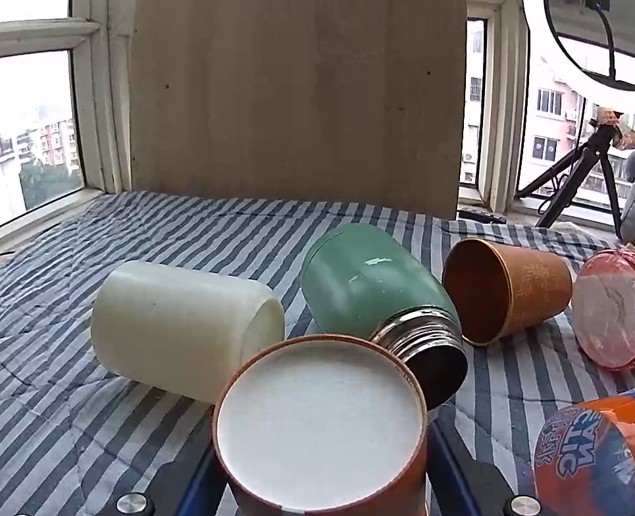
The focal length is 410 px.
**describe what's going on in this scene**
a gripper is at the bottom of the view with a round, white-faced object with an orange-brown rim between its jaws. several containers lie on a striped cloth, including a pale cylinder, a green bottle and a brown cup. behind them are a plain brown board and windows looking out on buildings.

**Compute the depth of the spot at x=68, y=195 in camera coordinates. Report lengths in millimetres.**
approx. 713 mm

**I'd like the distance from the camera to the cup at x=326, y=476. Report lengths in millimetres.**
approx. 79 mm

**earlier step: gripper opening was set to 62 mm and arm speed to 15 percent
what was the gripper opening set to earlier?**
the gripper opening was set to 62 mm.

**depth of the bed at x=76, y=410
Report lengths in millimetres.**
approx. 204 mm

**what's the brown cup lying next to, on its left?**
it's lying next to the green metal-mouthed bottle.

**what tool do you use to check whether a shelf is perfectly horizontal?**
a spirit level

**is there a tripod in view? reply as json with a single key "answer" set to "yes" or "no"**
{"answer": "yes"}

